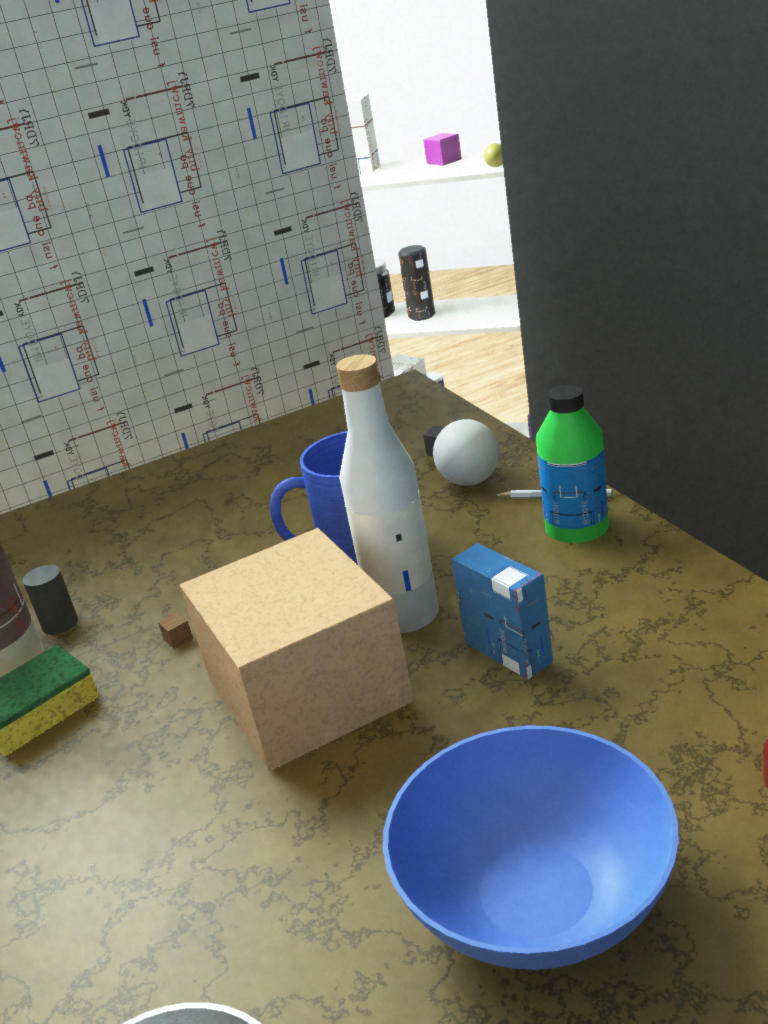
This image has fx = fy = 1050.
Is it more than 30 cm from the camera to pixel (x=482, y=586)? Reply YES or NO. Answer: YES
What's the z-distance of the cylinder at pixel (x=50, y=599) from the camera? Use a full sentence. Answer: Along the camera's viewing axis, the cylinder at pixel (x=50, y=599) is 94.4 cm out.
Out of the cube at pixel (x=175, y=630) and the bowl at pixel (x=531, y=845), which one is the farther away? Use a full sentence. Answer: Of the cube at pixel (x=175, y=630) and the bowl at pixel (x=531, y=845), the one sitting further away is the cube.
